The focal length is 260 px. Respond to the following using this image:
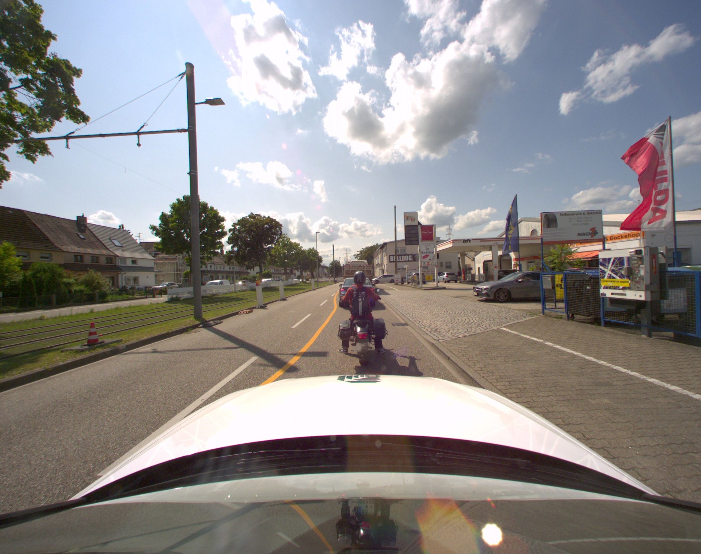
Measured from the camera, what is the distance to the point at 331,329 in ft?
25.4

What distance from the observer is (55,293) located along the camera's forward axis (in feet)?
66.7

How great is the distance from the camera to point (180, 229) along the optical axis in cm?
2323

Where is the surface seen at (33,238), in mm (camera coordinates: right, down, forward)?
(-34899, -3919, 28466)

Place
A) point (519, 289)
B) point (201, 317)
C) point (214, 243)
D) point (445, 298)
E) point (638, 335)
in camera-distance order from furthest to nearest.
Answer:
1. point (214, 243)
2. point (445, 298)
3. point (519, 289)
4. point (201, 317)
5. point (638, 335)

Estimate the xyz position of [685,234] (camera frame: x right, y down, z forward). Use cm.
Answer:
(2556, -310, 2032)

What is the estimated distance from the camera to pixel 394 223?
36775 mm

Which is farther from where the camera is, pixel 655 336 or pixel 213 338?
pixel 213 338

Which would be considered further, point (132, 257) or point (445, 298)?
point (132, 257)

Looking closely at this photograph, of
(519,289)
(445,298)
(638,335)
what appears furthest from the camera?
(445,298)

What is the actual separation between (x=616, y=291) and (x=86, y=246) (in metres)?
49.3

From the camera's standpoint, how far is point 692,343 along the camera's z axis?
474cm

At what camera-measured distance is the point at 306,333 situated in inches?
286

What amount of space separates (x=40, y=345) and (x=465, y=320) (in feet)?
39.5

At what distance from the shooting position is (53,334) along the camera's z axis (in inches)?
348

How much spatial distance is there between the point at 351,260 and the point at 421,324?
20820 millimetres

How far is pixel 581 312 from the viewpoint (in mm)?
6892

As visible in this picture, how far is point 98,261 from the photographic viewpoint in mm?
34079

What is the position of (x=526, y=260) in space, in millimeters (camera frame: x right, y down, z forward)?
(22547, -1989, 34632)

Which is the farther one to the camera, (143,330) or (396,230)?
(396,230)

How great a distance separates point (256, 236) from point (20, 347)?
110ft

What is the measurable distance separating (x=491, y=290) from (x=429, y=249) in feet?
45.8

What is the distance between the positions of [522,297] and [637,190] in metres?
5.33
